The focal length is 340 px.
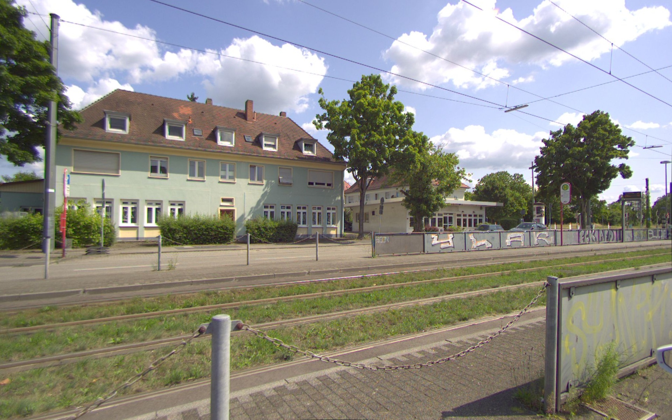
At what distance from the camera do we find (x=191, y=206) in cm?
2440

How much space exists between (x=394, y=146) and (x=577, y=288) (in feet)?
61.7

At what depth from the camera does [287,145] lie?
29.4m

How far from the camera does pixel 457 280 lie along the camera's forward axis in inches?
337

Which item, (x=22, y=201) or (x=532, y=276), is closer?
(x=532, y=276)

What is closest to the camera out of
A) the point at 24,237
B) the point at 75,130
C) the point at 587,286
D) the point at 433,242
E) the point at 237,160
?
the point at 587,286

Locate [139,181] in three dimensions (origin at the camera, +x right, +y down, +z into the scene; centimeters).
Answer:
(-1317, -195, 2278)

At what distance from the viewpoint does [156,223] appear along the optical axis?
66.9ft

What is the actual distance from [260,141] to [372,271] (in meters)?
20.6

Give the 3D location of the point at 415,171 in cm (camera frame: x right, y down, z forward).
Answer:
(691, -349, 3074)

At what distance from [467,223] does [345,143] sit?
89.0 feet

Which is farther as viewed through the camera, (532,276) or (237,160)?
(237,160)

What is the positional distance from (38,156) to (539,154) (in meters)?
49.4

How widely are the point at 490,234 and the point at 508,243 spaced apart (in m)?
1.45

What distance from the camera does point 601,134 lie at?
36561mm

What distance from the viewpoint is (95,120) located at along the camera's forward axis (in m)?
23.0

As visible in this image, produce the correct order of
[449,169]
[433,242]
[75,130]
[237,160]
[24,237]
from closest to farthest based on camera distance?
[433,242] → [24,237] → [75,130] → [237,160] → [449,169]

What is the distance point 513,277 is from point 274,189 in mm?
21050

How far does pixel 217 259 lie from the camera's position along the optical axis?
46.5ft

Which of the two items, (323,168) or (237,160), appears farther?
(323,168)

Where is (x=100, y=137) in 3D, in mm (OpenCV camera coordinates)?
(-14625, -4422, 21210)

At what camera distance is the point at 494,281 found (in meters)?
8.39

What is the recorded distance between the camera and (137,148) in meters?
22.7
